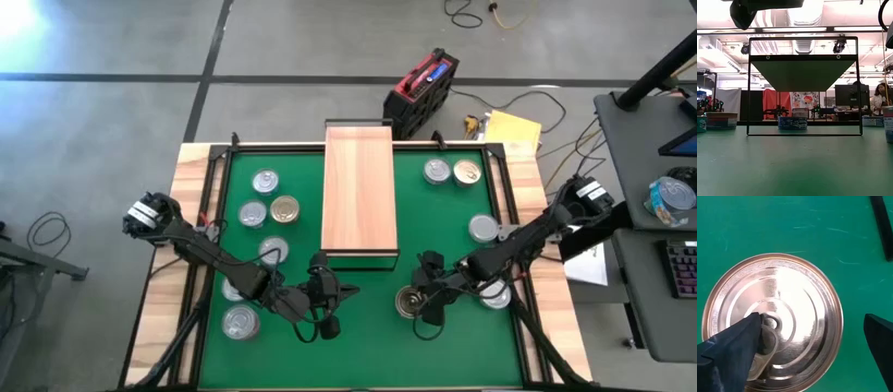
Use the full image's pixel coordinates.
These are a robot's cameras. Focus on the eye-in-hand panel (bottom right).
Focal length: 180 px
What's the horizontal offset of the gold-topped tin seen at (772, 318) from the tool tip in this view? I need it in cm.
2.6 centimeters left
